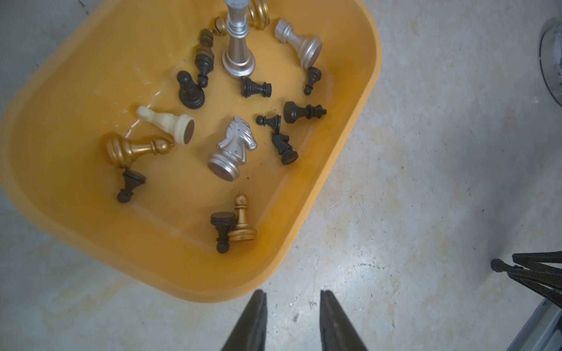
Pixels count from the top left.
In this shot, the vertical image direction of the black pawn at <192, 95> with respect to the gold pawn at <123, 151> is up.
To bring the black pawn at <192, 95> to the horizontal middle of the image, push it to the right.
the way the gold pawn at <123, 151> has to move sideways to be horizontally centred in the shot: right.
